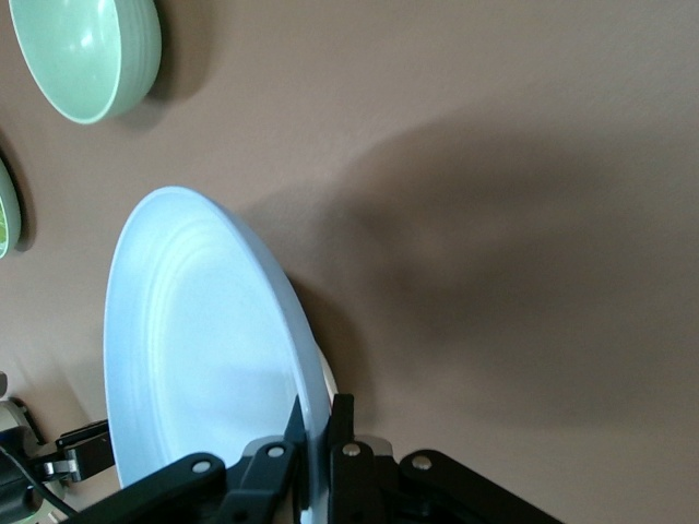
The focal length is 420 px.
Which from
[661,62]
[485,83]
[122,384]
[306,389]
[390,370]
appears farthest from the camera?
[390,370]

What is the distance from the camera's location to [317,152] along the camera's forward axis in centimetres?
27.6

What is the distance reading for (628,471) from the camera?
233 millimetres

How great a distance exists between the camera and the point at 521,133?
0.21 metres

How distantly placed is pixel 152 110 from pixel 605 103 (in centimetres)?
32.8

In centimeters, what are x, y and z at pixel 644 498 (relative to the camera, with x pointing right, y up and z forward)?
(16.2, -13.0, 23.2)

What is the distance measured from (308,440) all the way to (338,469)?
0.85 inches

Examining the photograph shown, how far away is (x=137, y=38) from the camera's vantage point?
27.6 cm

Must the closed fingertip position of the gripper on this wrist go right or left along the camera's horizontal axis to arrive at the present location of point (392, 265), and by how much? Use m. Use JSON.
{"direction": "right", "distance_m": 0.037}

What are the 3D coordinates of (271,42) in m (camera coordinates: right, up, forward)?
(-0.052, 0.142, 0.268)

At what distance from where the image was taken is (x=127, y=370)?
0.24 m

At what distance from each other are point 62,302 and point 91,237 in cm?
15.7

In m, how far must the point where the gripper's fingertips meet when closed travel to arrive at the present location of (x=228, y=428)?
0.09

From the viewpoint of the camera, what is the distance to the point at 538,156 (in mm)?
210

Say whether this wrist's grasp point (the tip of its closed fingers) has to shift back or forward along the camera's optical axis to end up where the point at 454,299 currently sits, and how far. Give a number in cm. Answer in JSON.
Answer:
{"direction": "forward", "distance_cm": 9.2}

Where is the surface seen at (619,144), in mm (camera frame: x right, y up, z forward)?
(123, 55, 192)

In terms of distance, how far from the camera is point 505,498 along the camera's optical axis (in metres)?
0.10

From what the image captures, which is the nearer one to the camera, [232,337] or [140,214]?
[140,214]

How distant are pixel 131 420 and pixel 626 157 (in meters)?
0.29

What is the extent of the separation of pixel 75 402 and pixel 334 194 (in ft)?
1.99

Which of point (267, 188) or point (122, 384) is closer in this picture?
point (122, 384)

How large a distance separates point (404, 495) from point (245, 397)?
13.1 centimetres

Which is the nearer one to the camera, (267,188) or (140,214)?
(140,214)

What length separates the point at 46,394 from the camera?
0.70 meters

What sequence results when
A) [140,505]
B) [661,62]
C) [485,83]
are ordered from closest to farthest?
[140,505]
[661,62]
[485,83]

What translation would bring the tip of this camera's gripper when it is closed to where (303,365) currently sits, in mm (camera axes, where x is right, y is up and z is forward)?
(-4, 28, -33)

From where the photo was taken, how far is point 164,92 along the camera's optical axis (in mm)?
335
